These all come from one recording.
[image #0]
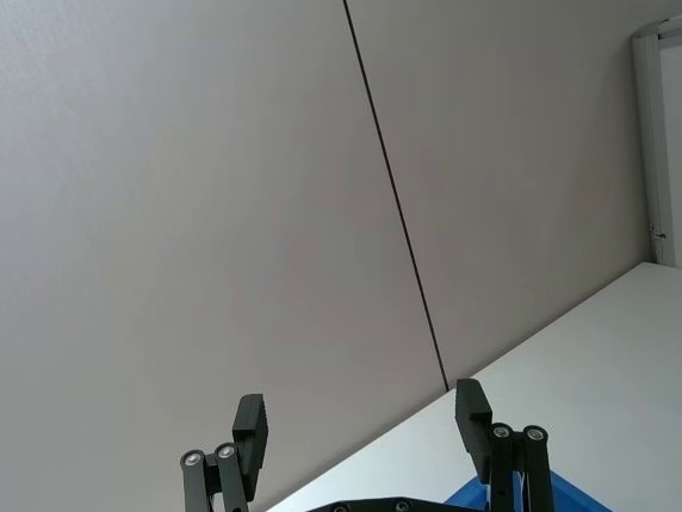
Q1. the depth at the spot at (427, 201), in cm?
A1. 55.1 centimeters.

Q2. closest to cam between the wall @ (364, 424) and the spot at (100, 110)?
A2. The spot at (100, 110).

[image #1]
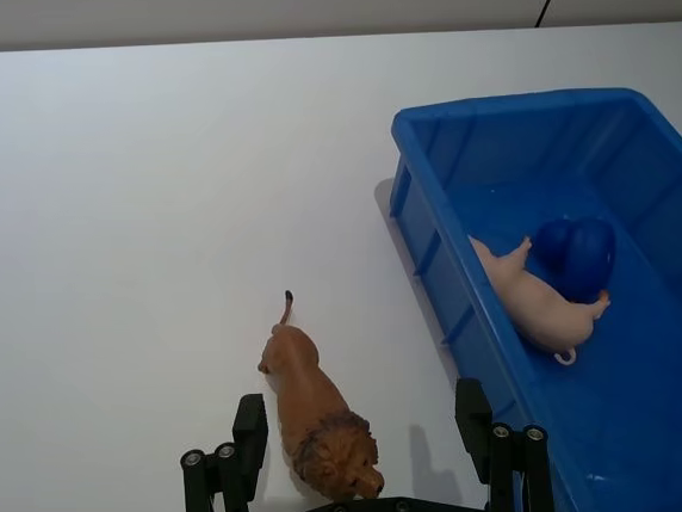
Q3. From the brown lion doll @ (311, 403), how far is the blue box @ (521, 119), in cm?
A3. 20.7 centimeters.

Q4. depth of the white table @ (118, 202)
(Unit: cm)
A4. 28.6 centimeters.

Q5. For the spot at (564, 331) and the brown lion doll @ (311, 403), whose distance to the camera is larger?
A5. The spot at (564, 331).

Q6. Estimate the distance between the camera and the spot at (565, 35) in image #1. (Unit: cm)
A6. 45.9 centimeters.

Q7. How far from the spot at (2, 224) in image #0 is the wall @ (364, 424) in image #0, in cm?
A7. 41.5 centimeters.

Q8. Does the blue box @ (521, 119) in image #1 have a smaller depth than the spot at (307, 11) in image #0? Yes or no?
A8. Yes.

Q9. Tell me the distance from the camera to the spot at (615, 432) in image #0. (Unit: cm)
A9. 47.6 centimeters.

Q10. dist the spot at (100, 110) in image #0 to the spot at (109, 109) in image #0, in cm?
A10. 0.6 centimeters.

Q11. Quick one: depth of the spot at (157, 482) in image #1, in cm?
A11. 21.3 centimeters.

